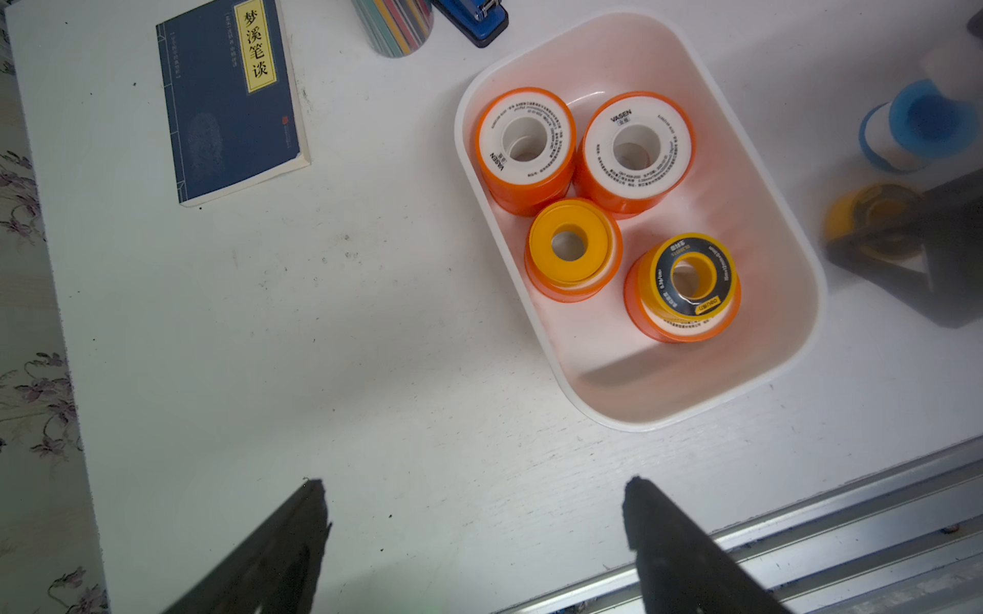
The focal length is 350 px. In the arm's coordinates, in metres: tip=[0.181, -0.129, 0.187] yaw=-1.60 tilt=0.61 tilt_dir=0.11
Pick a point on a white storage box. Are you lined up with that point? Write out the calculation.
White storage box: at (664, 382)
Going straight down, the gripper lands at: (509, 404)
Offset right in the picture ≈ 0.113 m
Offset up in the picture ≈ 0.017 m
Picture right, in the arm's axes = (cos(yaw), sin(yaw)) = (cos(-1.60), sin(-1.60)) = (-0.029, -1.000)
Picture up, in the arm's axes = (-sin(yaw), cos(yaw)) = (1.000, -0.029)
Move = offset right × picture right + offset up × picture up = 0.113 × (-0.029, -1.000) + 0.017 × (1.000, -0.029) = (0.014, -0.113) m
Goal = tip + move = (0.181, -0.129) + (0.014, -0.113) = (0.195, -0.242) m
Distance to move = √(0.014² + (-0.113)²) = 0.114 m
Lined up (within 0.02 m)? 0.114 ≥ 0.02, so no
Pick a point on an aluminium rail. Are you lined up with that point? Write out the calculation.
Aluminium rail: at (851, 510)
Going straight down, the gripper lands at: (509, 404)
Offset right in the picture ≈ 0.236 m
Offset up in the picture ≈ -0.064 m
Picture right, in the arm's axes = (cos(yaw), sin(yaw)) = (cos(-1.60), sin(-1.60)) = (-0.029, -1.000)
Picture up, in the arm's axes = (-sin(yaw), cos(yaw)) = (1.000, -0.029)
Move = offset right × picture right + offset up × picture up = 0.236 × (-0.029, -1.000) + (-0.064) × (1.000, -0.029) = (-0.071, -0.234) m
Goal = tip + move = (0.181, -0.129) + (-0.071, -0.234) = (0.110, -0.363) m
Distance to move = √((-0.071)² + (-0.234)²) = 0.245 m
Lined up (within 0.02 m)? 0.245 ≥ 0.02, so no
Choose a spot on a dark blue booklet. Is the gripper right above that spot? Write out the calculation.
Dark blue booklet: at (229, 101)
Going straight down, the gripper lands at: (509, 404)
Offset right in the picture ≈ -0.262 m
Offset up in the picture ≈ 0.260 m
Picture right, in the arm's axes = (cos(yaw), sin(yaw)) = (cos(-1.60), sin(-1.60)) = (-0.029, -1.000)
Picture up, in the arm's axes = (-sin(yaw), cos(yaw)) = (1.000, -0.029)
Move = offset right × picture right + offset up × picture up = -0.262 × (-0.029, -1.000) + 0.260 × (1.000, -0.029) = (0.268, 0.254) m
Goal = tip + move = (0.181, -0.129) + (0.268, 0.254) = (0.449, 0.125) m
Distance to move = √(0.268² + 0.254²) = 0.369 m
Lined up (within 0.02 m)? 0.369 ≥ 0.02, so no
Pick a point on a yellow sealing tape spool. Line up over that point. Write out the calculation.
Yellow sealing tape spool: at (871, 218)
Going straight down, the gripper lands at: (509, 404)
Offset right in the picture ≈ 0.254 m
Offset up in the picture ≈ 0.122 m
Picture right, in the arm's axes = (cos(yaw), sin(yaw)) = (cos(-1.60), sin(-1.60)) = (-0.029, -1.000)
Picture up, in the arm's axes = (-sin(yaw), cos(yaw)) = (1.000, -0.029)
Move = offset right × picture right + offset up × picture up = 0.254 × (-0.029, -1.000) + 0.122 × (1.000, -0.029) = (0.115, -0.258) m
Goal = tip + move = (0.181, -0.129) + (0.115, -0.258) = (0.296, -0.387) m
Distance to move = √(0.115² + (-0.258)²) = 0.282 m
Lined up already (within 0.02 m)? 0.282 ≥ 0.02, so no
